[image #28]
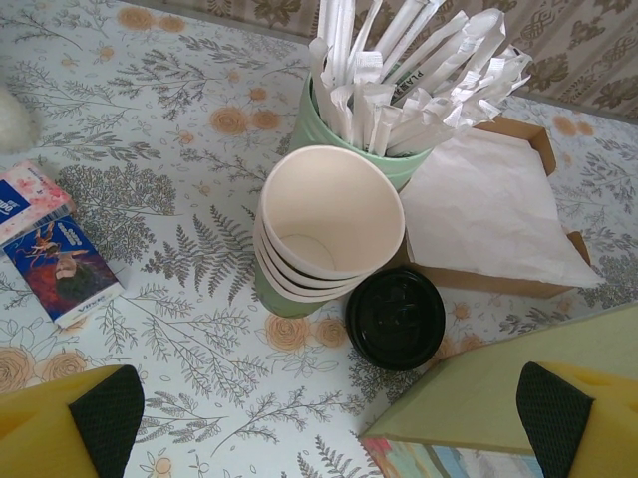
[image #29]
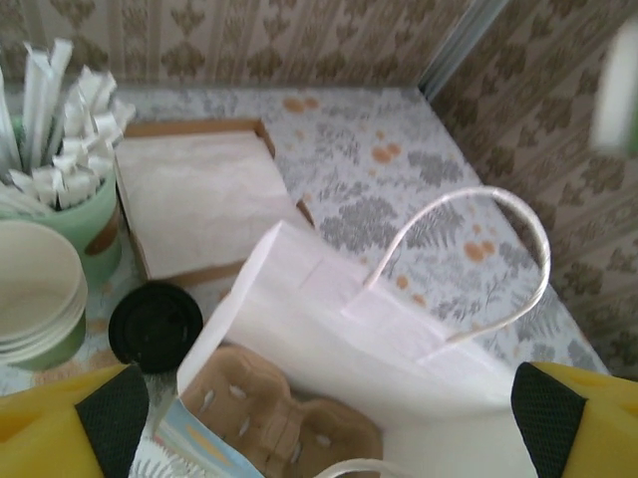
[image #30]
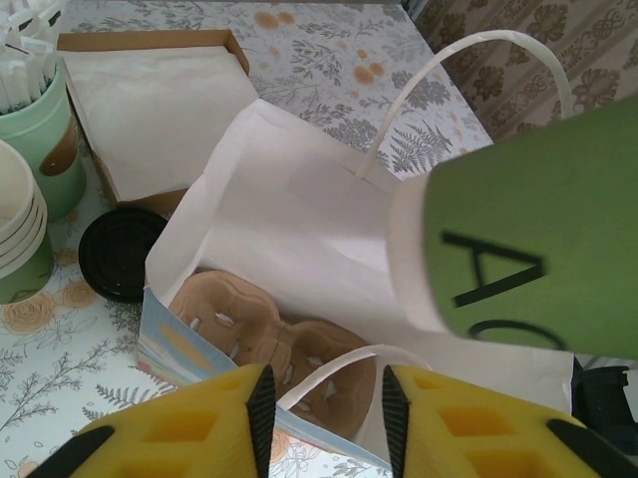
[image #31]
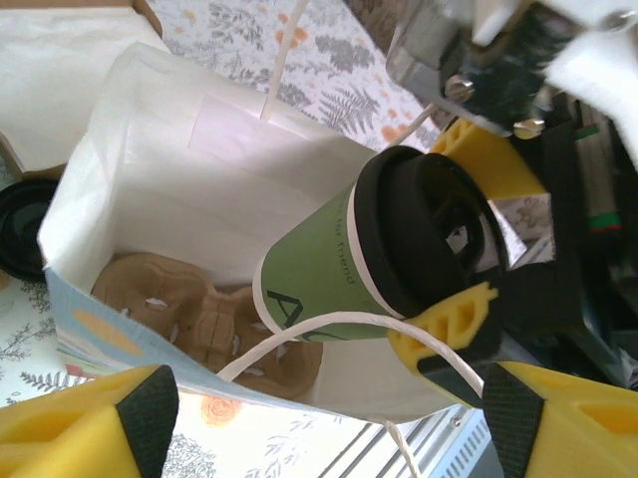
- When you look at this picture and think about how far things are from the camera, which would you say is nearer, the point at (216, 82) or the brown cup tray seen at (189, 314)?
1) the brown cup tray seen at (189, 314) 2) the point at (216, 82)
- 2) the point at (216, 82)
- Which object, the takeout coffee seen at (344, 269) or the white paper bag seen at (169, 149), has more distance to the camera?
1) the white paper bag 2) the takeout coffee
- 1) the white paper bag
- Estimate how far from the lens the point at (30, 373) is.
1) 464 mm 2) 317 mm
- 2) 317 mm
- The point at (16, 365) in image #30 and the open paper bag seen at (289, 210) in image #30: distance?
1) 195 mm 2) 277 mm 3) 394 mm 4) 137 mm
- 2) 277 mm
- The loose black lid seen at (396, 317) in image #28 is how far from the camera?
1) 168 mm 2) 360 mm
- 2) 360 mm
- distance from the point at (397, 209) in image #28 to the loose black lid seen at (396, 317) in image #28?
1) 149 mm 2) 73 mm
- 1) 149 mm
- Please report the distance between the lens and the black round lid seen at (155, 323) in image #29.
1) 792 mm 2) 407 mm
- 2) 407 mm
